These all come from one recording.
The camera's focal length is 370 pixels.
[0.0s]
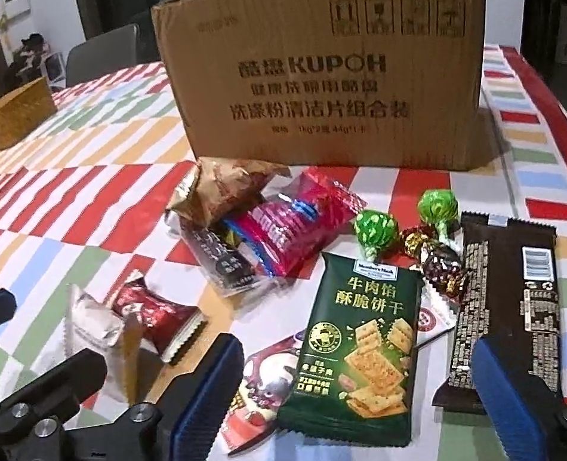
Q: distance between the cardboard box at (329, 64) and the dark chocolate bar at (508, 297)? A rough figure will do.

about 178 millimeters

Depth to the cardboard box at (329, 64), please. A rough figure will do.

about 224 millimeters

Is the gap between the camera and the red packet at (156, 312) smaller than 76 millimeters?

nope

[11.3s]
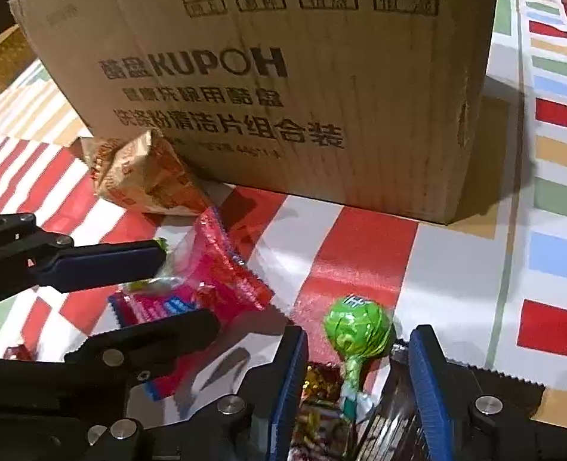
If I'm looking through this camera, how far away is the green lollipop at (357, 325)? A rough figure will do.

about 124 millimeters

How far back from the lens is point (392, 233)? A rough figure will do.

about 167 millimeters

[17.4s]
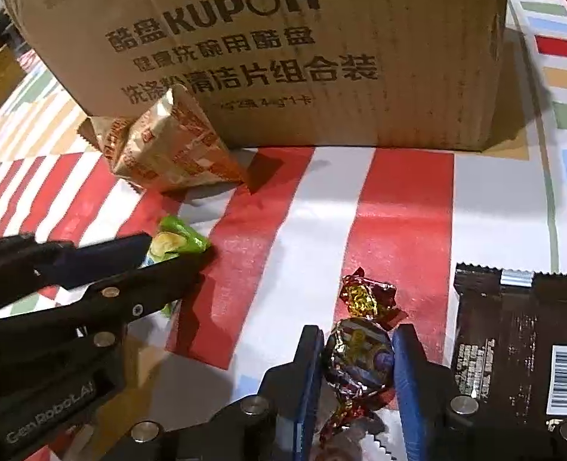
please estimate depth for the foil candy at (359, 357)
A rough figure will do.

about 109 millimeters

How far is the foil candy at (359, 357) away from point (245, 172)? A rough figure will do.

about 106 millimeters

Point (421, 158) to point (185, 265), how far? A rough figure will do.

about 118 millimeters

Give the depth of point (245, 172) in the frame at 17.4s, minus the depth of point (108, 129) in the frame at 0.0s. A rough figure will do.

-303 millimeters

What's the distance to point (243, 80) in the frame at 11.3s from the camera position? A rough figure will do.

about 129 millimeters

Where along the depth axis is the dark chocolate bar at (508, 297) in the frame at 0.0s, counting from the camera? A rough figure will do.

about 149 millimeters

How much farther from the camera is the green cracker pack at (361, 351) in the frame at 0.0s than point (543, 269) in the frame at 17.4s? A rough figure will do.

28 millimeters

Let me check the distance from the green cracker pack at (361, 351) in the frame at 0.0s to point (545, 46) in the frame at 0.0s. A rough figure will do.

about 3759 millimeters

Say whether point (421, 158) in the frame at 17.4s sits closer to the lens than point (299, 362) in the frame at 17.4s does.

nope

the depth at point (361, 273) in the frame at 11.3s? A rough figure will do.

about 160 millimeters

